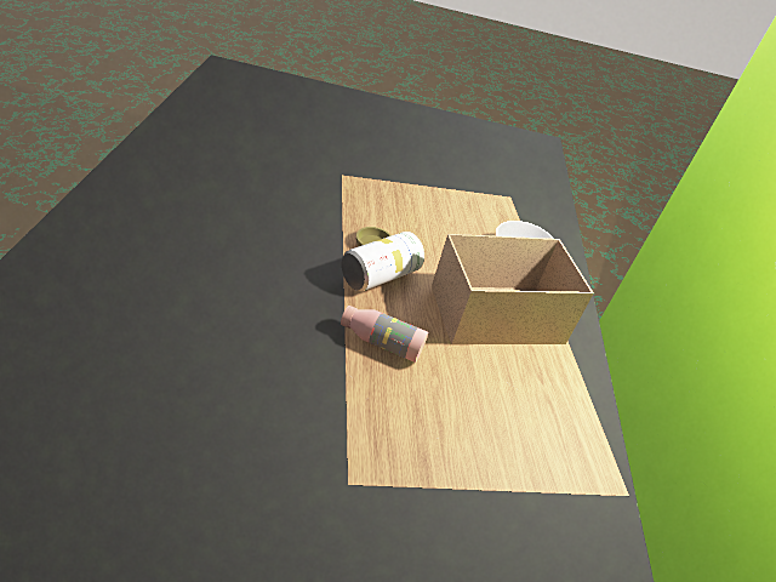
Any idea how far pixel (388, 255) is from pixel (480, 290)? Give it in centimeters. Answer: 16.6
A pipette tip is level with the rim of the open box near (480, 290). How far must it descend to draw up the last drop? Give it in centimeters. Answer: 10.3
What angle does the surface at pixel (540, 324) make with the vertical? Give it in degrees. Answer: 0
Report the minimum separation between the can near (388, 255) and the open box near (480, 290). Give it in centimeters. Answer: 2.5
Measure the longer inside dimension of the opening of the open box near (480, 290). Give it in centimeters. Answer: 18.3
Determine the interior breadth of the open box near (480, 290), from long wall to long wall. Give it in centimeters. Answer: 12.3
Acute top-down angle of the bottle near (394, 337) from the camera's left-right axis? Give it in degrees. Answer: 22
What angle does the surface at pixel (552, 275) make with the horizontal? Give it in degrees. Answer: 90
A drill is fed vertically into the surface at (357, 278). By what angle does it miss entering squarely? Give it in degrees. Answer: 90
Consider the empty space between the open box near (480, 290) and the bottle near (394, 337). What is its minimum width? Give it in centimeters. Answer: 4.5
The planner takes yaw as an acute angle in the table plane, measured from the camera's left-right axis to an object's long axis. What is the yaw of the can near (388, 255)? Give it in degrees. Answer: 39
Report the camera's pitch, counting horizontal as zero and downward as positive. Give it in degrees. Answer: 40
